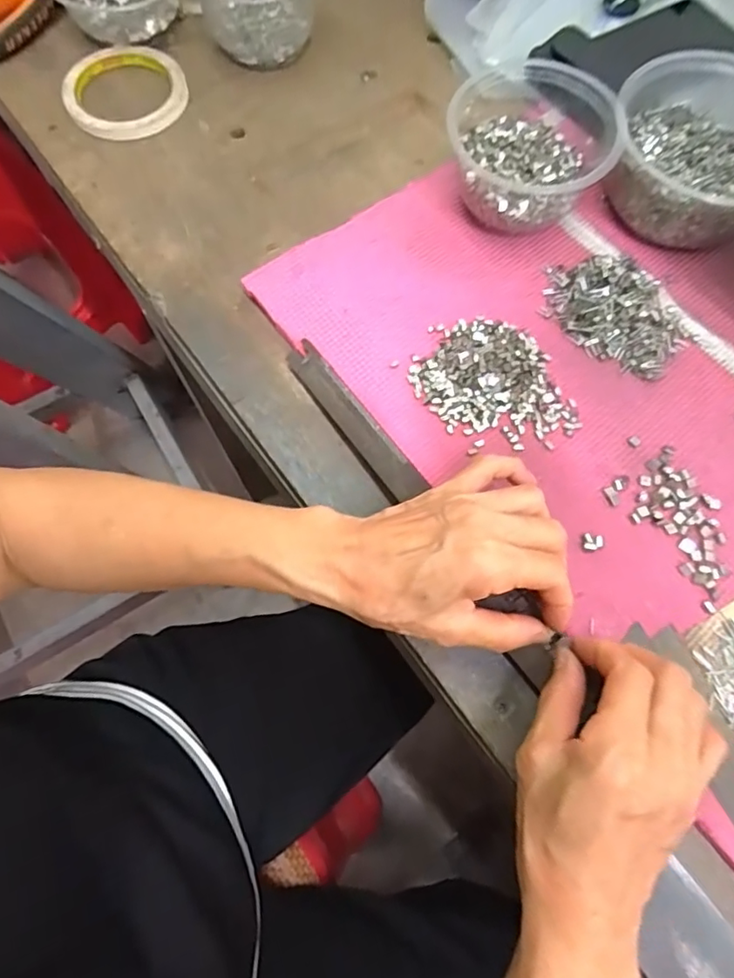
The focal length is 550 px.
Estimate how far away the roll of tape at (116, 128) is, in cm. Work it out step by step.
Edges: (61, 95), (189, 96)
Physical size ≈ 10.6 cm
Size in the image = sqrt((189 - 61)^2 + (96 - 95)^2) = 128 px
Distance from the camera = focal length * physical size / size in the image = 550 * 10.6 / 128 = 45.5 cm
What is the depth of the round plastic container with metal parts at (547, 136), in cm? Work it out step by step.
Edges: (447, 134), (625, 134)
Physical size ≈ 12.7 cm
Size in the image = 625 - 447 = 178 px
Distance from the camera = focal length * physical size / size in the image = 550 * 12.7 / 178 = 39.2 cm
